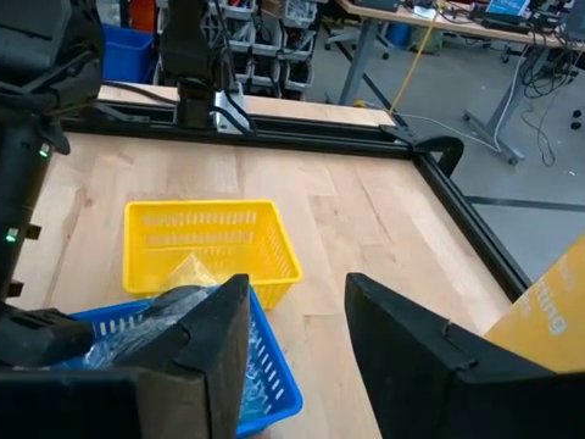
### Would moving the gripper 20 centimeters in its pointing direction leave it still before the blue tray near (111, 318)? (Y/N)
N

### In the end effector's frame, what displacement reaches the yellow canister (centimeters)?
17.8 centimeters right, then 8.6 centimeters down, then 10.2 centimeters forward

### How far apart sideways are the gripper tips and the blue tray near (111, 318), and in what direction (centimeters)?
11.7 centimeters left

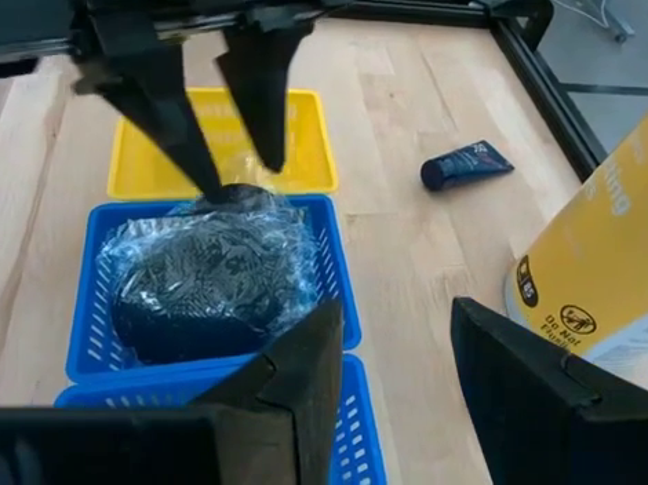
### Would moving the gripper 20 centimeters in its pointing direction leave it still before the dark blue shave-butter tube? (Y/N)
Y

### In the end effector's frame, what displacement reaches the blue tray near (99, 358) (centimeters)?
14.8 centimeters left, then 9.0 centimeters down, then 10.8 centimeters forward

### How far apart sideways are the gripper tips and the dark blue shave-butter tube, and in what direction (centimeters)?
10.6 centimeters right

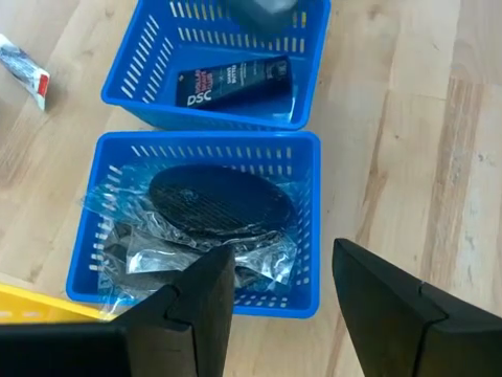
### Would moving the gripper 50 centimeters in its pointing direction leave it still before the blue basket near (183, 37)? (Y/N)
N

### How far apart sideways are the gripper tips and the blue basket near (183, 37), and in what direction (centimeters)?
7.3 centimeters left

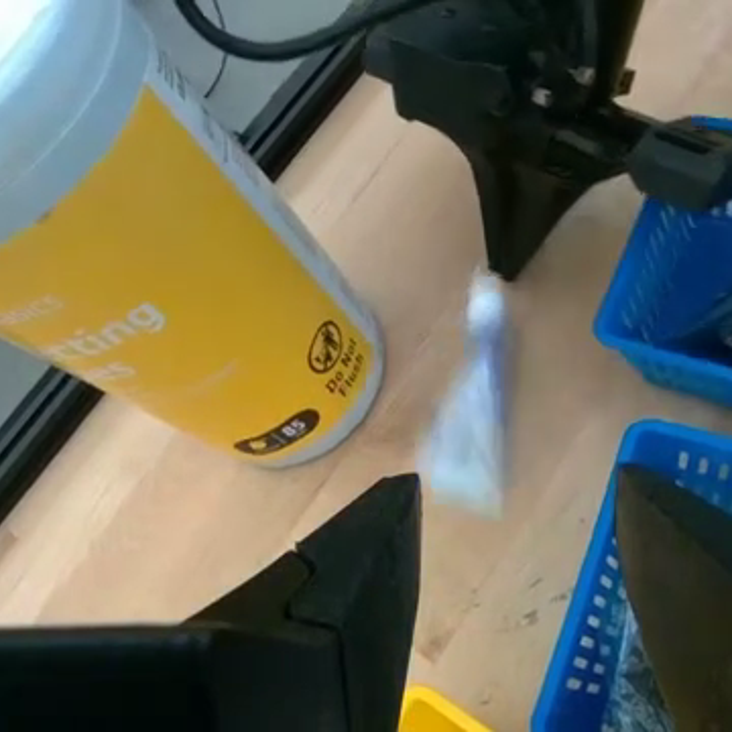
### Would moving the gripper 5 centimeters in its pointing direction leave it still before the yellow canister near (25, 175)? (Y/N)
Y

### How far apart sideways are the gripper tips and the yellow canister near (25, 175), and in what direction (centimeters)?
11.4 centimeters left

